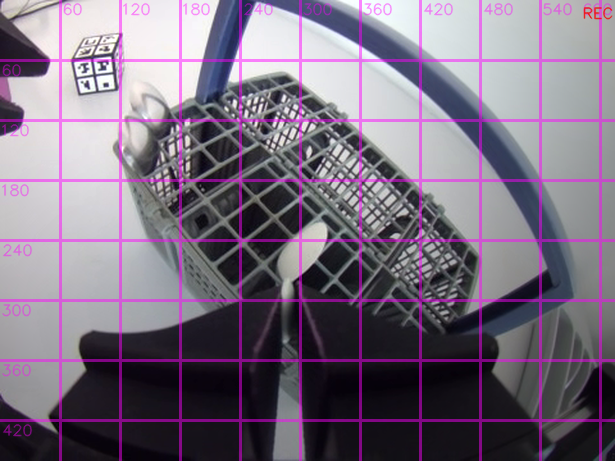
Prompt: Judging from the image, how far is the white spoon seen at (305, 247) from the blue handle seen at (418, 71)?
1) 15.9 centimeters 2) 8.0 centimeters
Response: 2

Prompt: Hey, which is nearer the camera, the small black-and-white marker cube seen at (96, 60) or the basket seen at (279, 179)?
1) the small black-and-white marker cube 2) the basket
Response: 2

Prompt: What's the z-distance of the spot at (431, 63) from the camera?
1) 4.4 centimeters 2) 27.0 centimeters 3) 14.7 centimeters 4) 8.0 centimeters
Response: 4

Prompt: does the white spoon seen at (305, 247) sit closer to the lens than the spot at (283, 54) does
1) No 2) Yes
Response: 2

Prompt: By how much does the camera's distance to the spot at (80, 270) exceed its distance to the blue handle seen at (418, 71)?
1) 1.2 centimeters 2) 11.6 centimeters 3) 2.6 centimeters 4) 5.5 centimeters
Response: 2

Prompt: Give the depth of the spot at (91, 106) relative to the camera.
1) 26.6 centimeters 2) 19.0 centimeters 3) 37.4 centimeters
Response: 1

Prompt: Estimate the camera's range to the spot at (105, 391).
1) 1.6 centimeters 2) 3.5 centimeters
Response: 2

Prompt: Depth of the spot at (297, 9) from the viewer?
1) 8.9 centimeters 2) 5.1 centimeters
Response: 1

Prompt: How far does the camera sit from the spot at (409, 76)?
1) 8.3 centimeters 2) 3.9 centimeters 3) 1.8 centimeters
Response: 1

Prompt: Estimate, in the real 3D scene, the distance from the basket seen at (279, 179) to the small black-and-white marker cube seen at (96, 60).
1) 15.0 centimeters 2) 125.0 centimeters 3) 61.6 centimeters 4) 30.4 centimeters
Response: 4

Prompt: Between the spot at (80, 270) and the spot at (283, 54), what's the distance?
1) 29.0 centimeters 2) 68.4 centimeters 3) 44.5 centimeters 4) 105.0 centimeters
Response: 3

